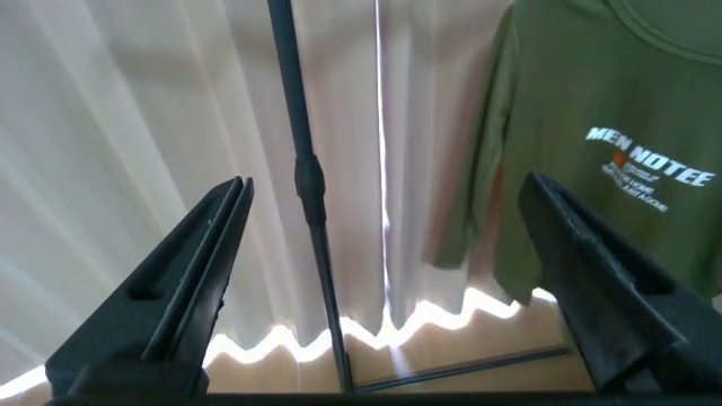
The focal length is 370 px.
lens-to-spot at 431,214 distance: 836 millimeters.
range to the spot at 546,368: 1004 millimeters.
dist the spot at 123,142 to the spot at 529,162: 688 millimeters.
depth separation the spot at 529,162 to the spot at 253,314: 401 millimeters.
